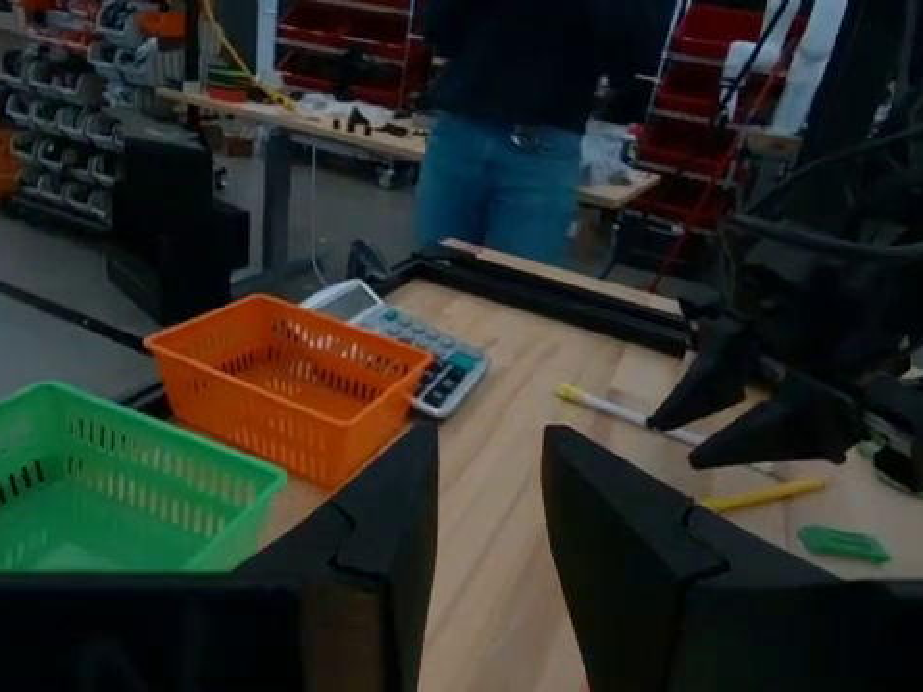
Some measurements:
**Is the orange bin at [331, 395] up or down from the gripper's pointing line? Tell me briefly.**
Shift down.

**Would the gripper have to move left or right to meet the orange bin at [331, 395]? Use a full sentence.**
Aligning the TCP with the orange bin at [331, 395] requires a shift to the left.

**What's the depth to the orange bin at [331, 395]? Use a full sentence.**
Looking through the camera, the orange bin at [331, 395] is about 17.9 inches away.

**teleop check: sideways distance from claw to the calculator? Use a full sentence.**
Measured left/right from the fingertips, the calculator sits 3.7 inches to the left.

